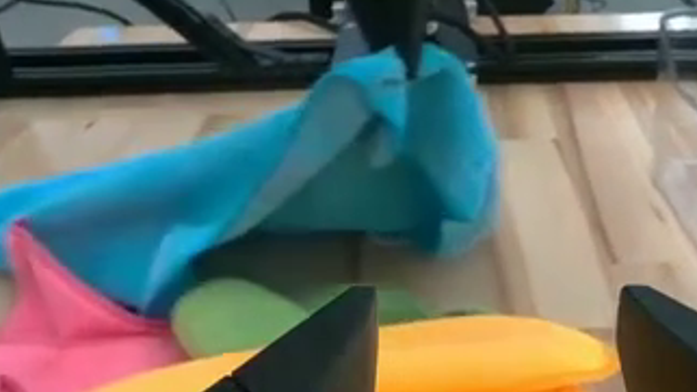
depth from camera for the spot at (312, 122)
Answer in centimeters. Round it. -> About 25 cm.
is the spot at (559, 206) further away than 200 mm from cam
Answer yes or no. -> Yes.
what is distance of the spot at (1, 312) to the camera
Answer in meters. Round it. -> Approximately 0.40 m.
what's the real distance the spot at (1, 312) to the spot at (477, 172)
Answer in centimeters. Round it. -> Best guess: 27 cm.
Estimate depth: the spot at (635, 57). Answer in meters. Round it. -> I'd say 0.59 m.
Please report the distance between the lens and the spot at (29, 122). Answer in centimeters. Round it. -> Approximately 60 cm.
